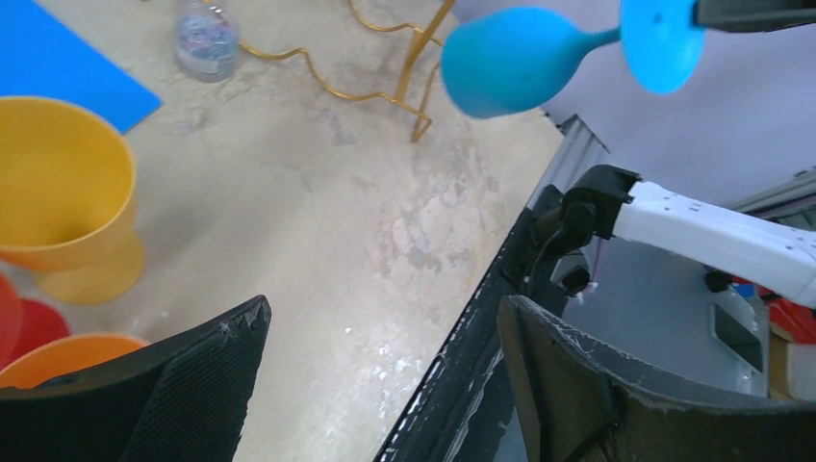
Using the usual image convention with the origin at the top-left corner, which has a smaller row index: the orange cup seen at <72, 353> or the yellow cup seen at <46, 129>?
the yellow cup
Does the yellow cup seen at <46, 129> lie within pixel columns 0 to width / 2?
yes
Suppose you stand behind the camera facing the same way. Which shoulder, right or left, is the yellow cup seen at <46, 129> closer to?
left
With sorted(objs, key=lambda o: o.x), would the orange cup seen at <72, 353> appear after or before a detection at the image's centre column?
before
